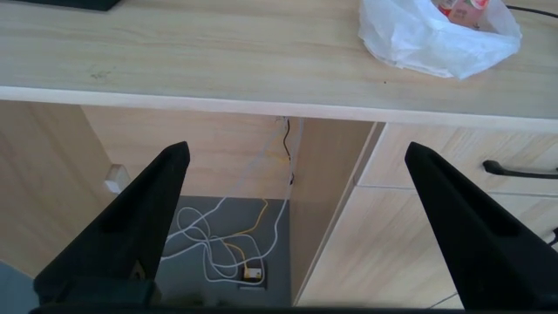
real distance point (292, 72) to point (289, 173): 80.2 cm.
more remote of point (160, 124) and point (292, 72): Point (160, 124).
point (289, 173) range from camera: 115.1 cm.
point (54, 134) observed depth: 80.3 cm.
